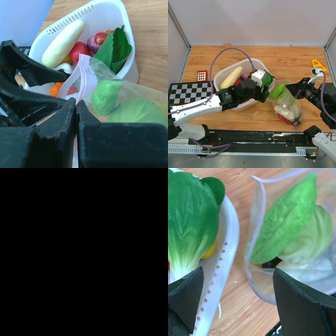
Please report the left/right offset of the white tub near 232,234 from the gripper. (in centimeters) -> 1.0 left
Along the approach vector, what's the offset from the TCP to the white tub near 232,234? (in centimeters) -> 7.9
